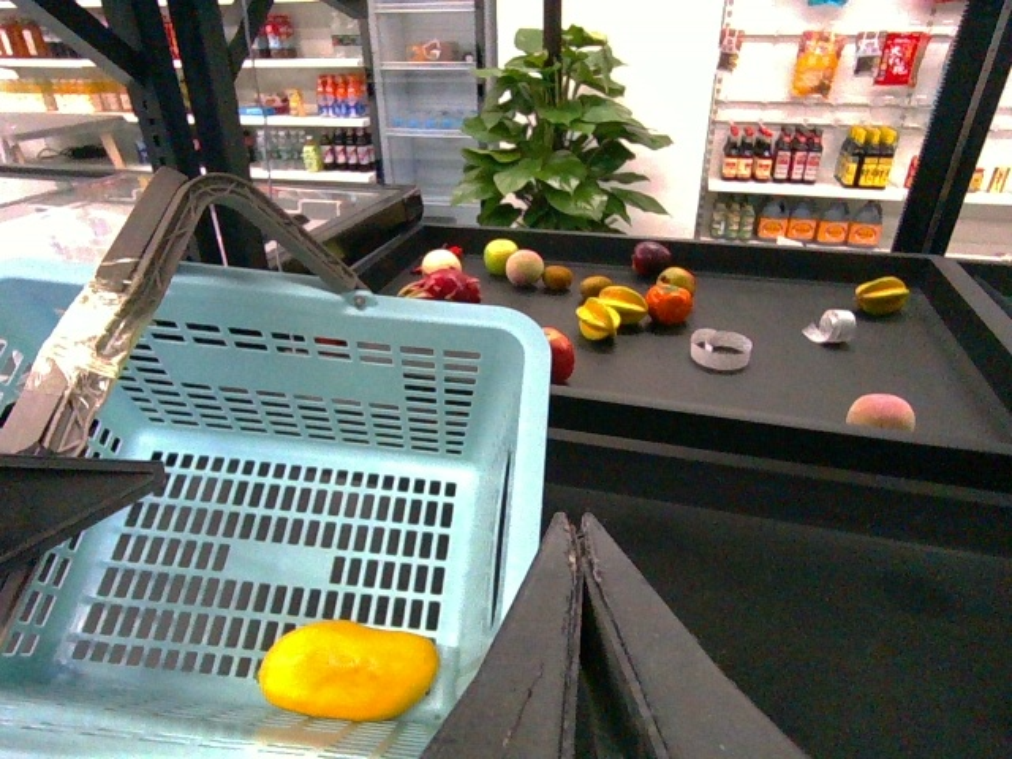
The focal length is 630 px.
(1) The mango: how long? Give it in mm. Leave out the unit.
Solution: 120
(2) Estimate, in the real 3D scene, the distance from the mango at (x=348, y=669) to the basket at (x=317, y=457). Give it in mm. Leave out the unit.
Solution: 191
